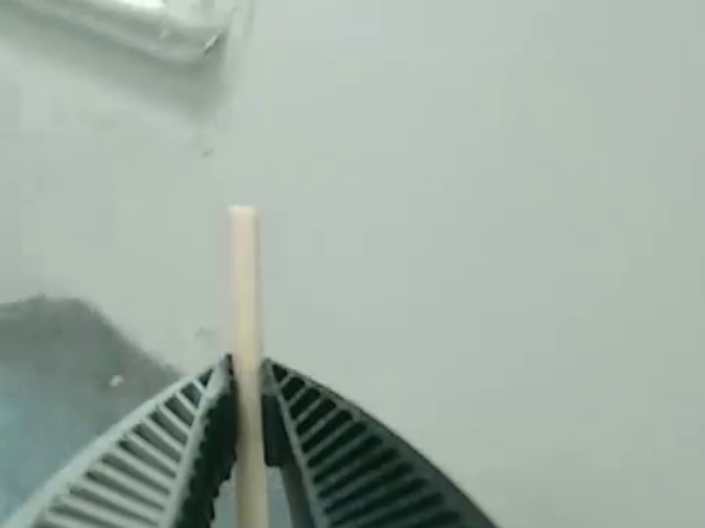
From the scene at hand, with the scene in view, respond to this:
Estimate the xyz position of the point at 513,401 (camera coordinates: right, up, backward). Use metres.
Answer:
(0.121, -0.104, -0.528)

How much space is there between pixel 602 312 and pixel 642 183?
0.091 m

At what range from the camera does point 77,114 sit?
2.159 ft

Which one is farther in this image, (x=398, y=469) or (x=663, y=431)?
(x=663, y=431)

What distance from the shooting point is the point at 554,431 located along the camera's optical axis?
1.701 feet

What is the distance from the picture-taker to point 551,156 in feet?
1.552

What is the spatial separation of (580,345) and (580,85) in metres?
0.178

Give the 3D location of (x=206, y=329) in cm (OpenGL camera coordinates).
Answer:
(-13.9, -6.2, -64.5)

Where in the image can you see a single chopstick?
(241, 300)

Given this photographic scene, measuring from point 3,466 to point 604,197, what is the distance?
43.6cm

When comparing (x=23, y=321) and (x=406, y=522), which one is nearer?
(x=406, y=522)

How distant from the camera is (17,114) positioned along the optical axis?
692mm

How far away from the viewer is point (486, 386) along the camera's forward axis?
535 millimetres

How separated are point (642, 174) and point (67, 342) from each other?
47.3 cm

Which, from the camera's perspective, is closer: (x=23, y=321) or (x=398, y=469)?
(x=398, y=469)

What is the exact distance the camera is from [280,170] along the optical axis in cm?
57.3

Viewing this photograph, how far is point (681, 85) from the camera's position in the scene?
0.427m

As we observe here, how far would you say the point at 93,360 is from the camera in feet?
1.889
